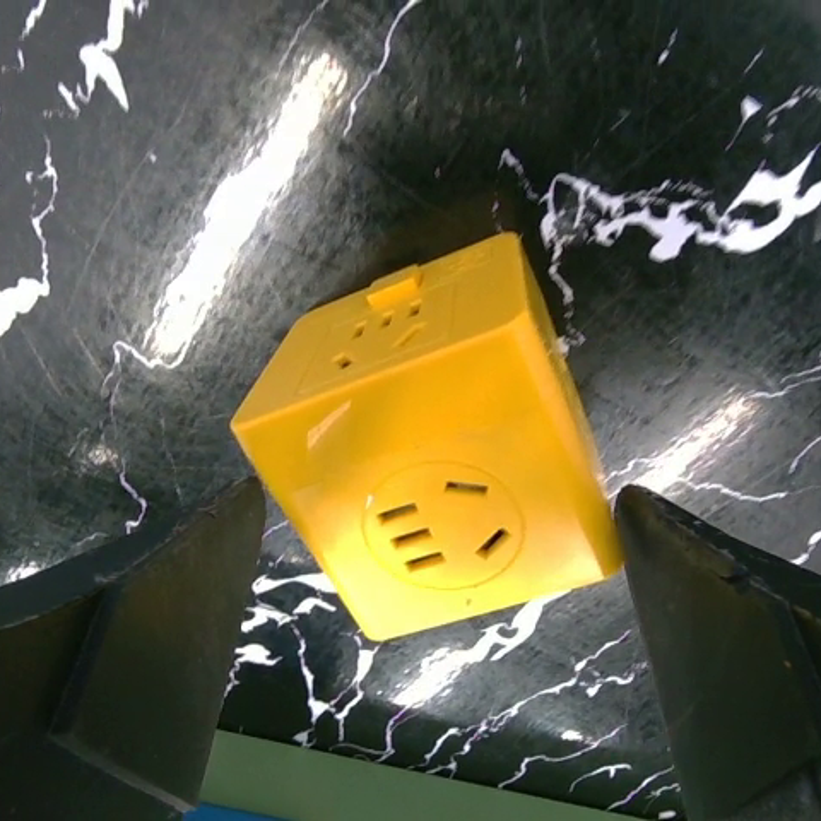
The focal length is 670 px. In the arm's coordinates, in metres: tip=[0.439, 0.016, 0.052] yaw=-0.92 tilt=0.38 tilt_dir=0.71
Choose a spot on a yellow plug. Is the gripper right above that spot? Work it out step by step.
Yellow plug: at (409, 426)
Spot straight below the gripper: (440, 503)
Gap right in the picture ≈ -0.005 m
Gap up in the picture ≈ 0.031 m
Picture right, in the arm's axes = (cos(yaw), sin(yaw)) = (cos(-0.92), sin(-0.92)) = (0.606, -0.796)
Picture up, in the arm's axes = (-sin(yaw), cos(yaw)) = (0.796, 0.606)
Move = gap right × picture right + gap up × picture up = -0.005 × (0.606, -0.796) + 0.031 × (0.796, 0.606) = (0.022, 0.023) m
Target = tip + move = (0.439, 0.016) + (0.022, 0.023) = (0.461, 0.039) m
Distance to move = √(0.022² + 0.023²) = 0.032 m
Lined up (within 0.02 m)? 0.032 ≥ 0.02, so no
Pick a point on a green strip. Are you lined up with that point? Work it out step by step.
Green strip: at (262, 777)
Spot straight below the gripper: (440, 503)
Gap right in the picture ≈ -0.065 m
Gap up in the picture ≈ -0.145 m
Picture right, in the arm's axes = (cos(yaw), sin(yaw)) = (cos(-0.92), sin(-0.92)) = (0.606, -0.796)
Picture up, in the arm's axes = (-sin(yaw), cos(yaw)) = (0.796, 0.606)
Move = gap right × picture right + gap up × picture up = -0.065 × (0.606, -0.796) + (-0.145) × (0.796, 0.606) = (-0.155, -0.036) m
Target = tip + move = (0.439, 0.016) + (-0.155, -0.036) = (0.284, -0.020) m
Distance to move = √((-0.155)² + (-0.036)²) = 0.159 m
Lined up (within 0.02 m)? 0.159 ≥ 0.02, so no
